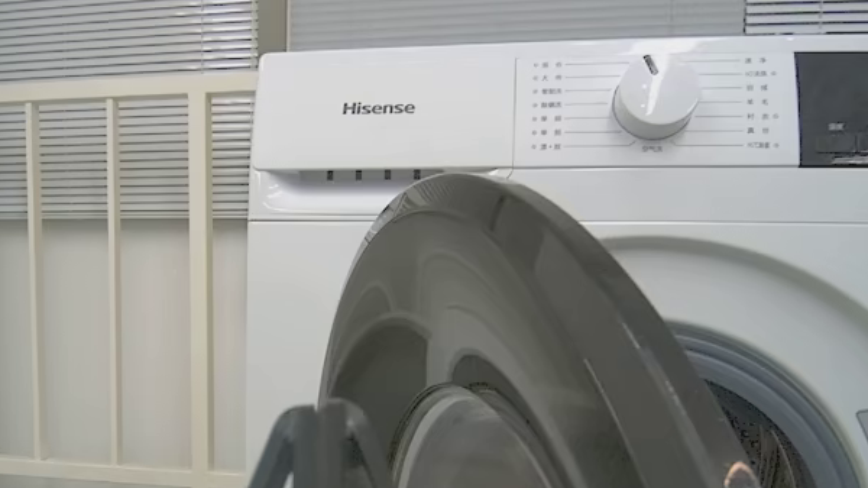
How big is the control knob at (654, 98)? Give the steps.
True size: about 5.6 cm
Edges: (636, 136), (674, 59)
Size in pixels = sqrt((674 - 636)^2 + (136 - 59)^2) = 86 px
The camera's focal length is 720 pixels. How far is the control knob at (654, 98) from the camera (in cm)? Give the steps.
Distance from the camera = focal length * true size / size in pixels = 720 * 5.6 / 86 = 46.9 cm
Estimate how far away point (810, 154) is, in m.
0.470
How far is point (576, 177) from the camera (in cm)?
49.9
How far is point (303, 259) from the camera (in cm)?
52.7
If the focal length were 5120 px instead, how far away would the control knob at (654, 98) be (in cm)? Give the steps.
Distance from the camera = focal length * true size / size in pixels = 5120 * 5.6 / 86 = 333.4 cm
